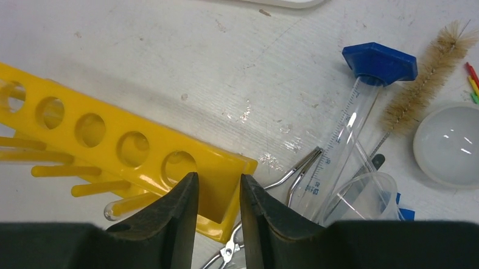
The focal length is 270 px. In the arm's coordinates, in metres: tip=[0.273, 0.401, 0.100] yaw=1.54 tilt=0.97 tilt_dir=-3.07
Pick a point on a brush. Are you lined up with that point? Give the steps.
Brush: pixel (447, 48)
Spot straight below the gripper: (219, 178)
Offset right in the image: about 0.172 m
Offset up in the image: about 0.099 m
Image right, in the arm's axes = (cos(yaw), sin(yaw)) = (cos(1.54), sin(1.54)) = (0.031, 1.000)
Image up, in the arm's axes = (-sin(yaw), cos(yaw)) = (-1.000, 0.031)
Move = offset right * image right + offset up * image up = 0.172 * (0.031, 1.000) + 0.099 * (-1.000, 0.031) = (-0.094, 0.175) m
Target = tip + move = (0.273, 0.401) + (-0.094, 0.175) = (0.179, 0.576) m
Distance to move = sqrt((-0.094)^2 + 0.175^2) = 0.199 m
Lined up (within 0.02 m)? 0.199 >= 0.02, so no
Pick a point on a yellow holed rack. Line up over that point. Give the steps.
Yellow holed rack: pixel (80, 138)
Spot straight below the gripper: (219, 178)
Offset right in the image: about -0.090 m
Offset up in the image: about 0.024 m
Image right, in the arm's axes = (cos(yaw), sin(yaw)) = (cos(1.54), sin(1.54)) = (0.031, 1.000)
Image up, in the arm's axes = (-sin(yaw), cos(yaw)) = (-1.000, 0.031)
Move = offset right * image right + offset up * image up = -0.090 * (0.031, 1.000) + 0.024 * (-1.000, 0.031) = (-0.027, -0.089) m
Target = tip + move = (0.273, 0.401) + (-0.027, -0.089) = (0.246, 0.312) m
Distance to move = sqrt((-0.027)^2 + (-0.089)^2) = 0.093 m
Lined up before moving (within 0.02 m)? 0.093 >= 0.02, so no
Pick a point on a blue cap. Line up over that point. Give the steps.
Blue cap: pixel (377, 62)
Spot straight below the gripper: (219, 178)
Offset right in the image: about 0.109 m
Offset up in the image: about 0.081 m
Image right, in the arm's axes = (cos(yaw), sin(yaw)) = (cos(1.54), sin(1.54)) = (0.031, 1.000)
Image up, in the arm's axes = (-sin(yaw), cos(yaw)) = (-1.000, 0.031)
Move = offset right * image right + offset up * image up = 0.109 * (0.031, 1.000) + 0.081 * (-1.000, 0.031) = (-0.078, 0.112) m
Target = tip + move = (0.273, 0.401) + (-0.078, 0.112) = (0.195, 0.513) m
Distance to move = sqrt((-0.078)^2 + 0.112^2) = 0.136 m
Lined up before moving (within 0.02 m)? 0.136 >= 0.02, so no
